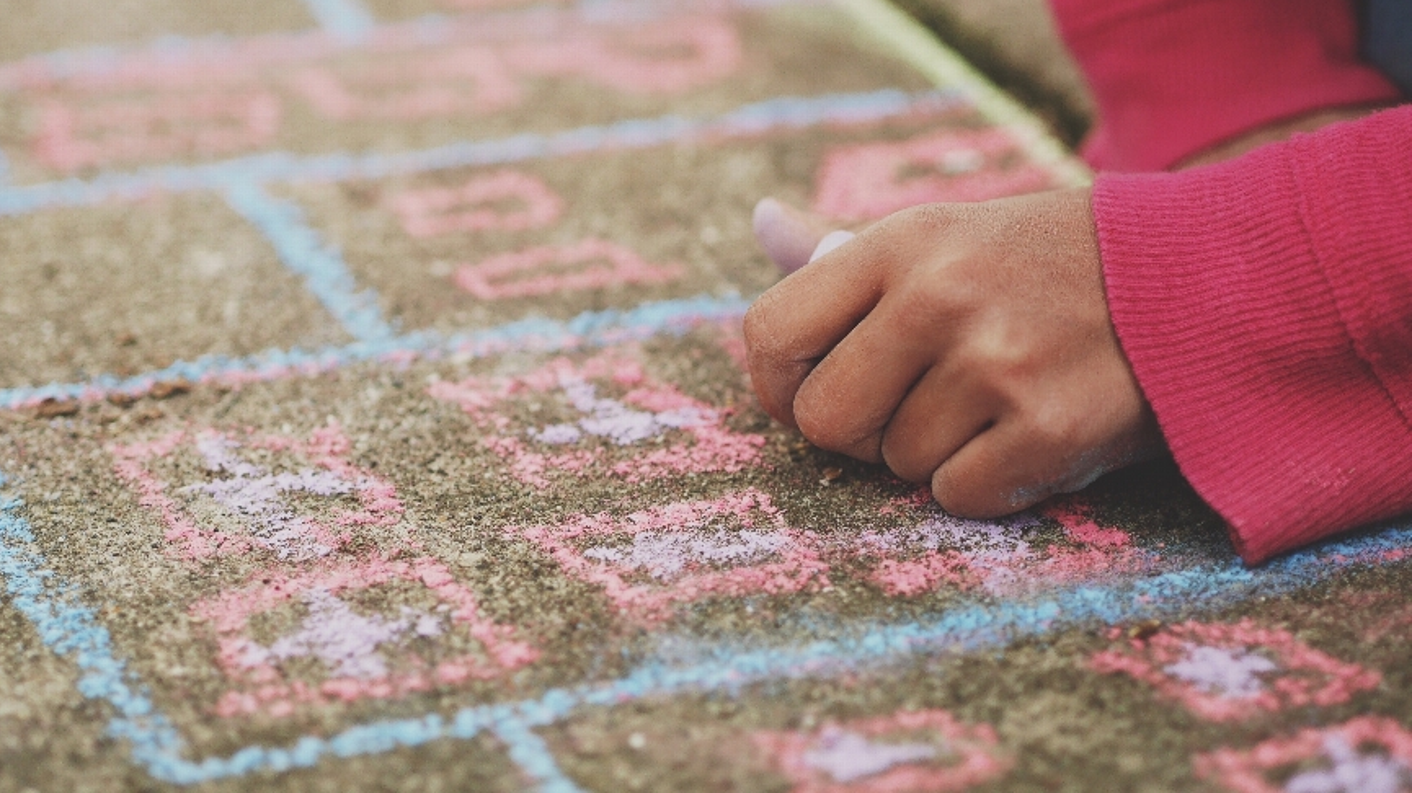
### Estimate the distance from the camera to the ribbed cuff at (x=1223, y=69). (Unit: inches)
28.1 in

